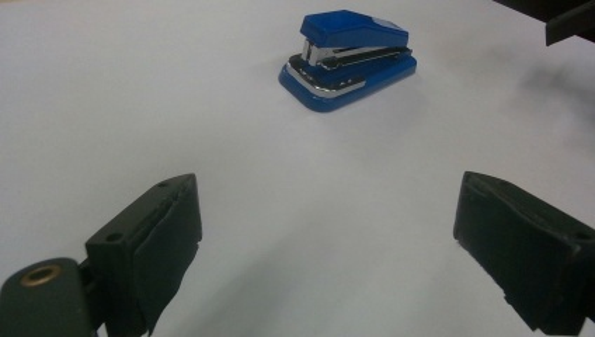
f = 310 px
[request] what is distance of the spot at pixel (435, 296) to the camera
(Unit: inches)
[reply] 6.1 in, roughly.
[request] 19 in — is the stapler at (347, 58) closer than that to the camera?
[reply] Yep
[request] Give me the difference in range between the spot at pixel (532, 76) and the spot at pixel (331, 54), the first being farther. (Unit: inches)
[reply] I'd say 4.3 in.
[request] Please report the distance between the lens and the spot at pixel (399, 132). (Unit: inches)
[reply] 9.1 in or so.
[request] How far is the spot at pixel (399, 132) away from the spot at pixel (435, 296), in inches?
[reply] I get 4.8 in.
